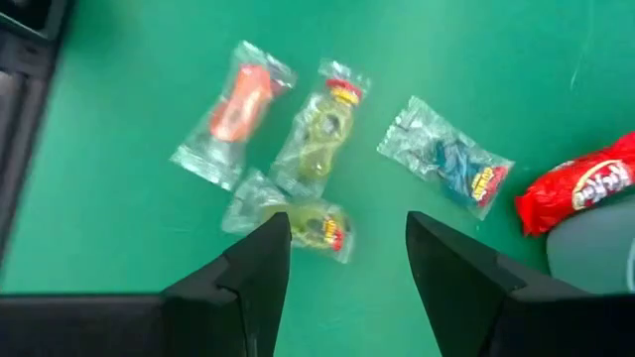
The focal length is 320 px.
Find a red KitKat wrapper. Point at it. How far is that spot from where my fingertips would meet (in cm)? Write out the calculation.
Where the fingertips would meet: at (347, 232), depth ≈ 10.9 cm
Red KitKat wrapper: at (593, 177), depth ≈ 17.4 cm
Ahead = object depth - fingertip depth = 17.4 - 10.9 = 6.5 cm
Right of the fingertips ≈ 14.2 cm
Down from the fingertips ≈ -1.9 cm
Straight-line distance = √(ahead² + right² + down²) = √(6.5² + 14.2² + (-1.9)²) = 15.7 cm
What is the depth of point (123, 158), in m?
0.178
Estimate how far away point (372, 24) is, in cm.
18.8
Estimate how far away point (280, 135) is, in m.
0.183
